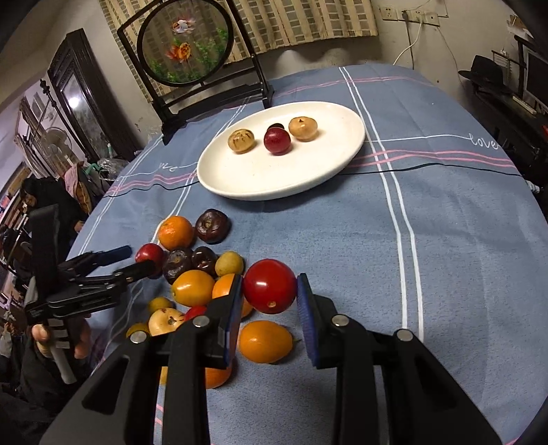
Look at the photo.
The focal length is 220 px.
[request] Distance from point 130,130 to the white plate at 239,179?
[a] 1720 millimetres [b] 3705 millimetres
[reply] a
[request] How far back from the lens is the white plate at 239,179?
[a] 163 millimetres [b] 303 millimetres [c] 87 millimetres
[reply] b
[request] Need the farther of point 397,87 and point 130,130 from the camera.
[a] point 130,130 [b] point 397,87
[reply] a
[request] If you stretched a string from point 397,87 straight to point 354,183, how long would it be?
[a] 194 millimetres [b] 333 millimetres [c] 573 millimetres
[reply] b
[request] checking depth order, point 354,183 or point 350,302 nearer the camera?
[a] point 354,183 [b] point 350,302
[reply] b
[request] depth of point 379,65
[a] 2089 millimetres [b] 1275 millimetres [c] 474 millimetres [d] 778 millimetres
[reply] c
